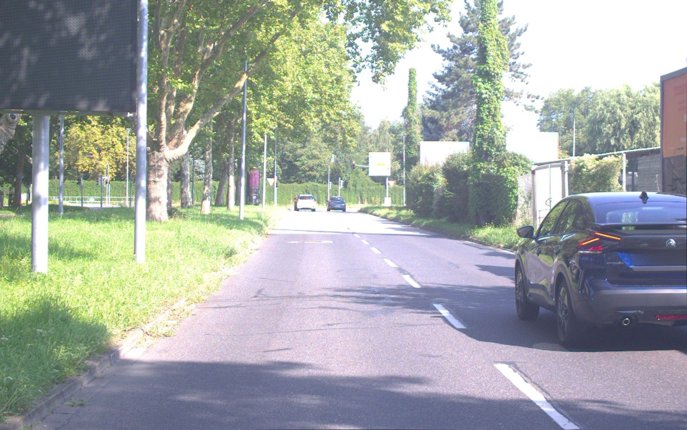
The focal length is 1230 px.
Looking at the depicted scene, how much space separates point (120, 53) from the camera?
53.1 feet

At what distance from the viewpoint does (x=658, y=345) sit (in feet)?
39.0

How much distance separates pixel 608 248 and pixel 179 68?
2642 cm

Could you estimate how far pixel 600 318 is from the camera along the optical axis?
36.4 feet

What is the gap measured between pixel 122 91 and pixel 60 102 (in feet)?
2.66

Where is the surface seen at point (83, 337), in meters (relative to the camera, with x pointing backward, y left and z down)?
(-10.27, 2.16, 1.05)

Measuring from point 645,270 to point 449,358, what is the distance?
75.1 inches

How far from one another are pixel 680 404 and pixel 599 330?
260cm

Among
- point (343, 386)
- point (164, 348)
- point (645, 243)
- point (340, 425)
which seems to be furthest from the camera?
point (164, 348)

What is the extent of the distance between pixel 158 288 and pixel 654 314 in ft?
21.9

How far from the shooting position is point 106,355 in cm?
1053

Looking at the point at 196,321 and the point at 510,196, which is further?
the point at 510,196

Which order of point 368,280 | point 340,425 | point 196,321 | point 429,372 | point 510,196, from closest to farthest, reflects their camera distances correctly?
point 340,425 → point 429,372 → point 196,321 → point 368,280 → point 510,196

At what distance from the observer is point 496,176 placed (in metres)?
42.9

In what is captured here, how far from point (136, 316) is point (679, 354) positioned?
5352mm

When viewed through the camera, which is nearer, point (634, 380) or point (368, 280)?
point (634, 380)

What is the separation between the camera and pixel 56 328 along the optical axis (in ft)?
33.7

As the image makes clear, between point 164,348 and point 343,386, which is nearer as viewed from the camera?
point 343,386

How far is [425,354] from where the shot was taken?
11.3m

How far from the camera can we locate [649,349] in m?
11.7

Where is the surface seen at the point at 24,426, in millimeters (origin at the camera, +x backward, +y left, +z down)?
(-7635, 1970, 1332)

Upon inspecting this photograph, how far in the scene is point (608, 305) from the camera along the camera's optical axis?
36.1 ft

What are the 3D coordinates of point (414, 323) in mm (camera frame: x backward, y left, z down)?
(-13924, -837, 1275)
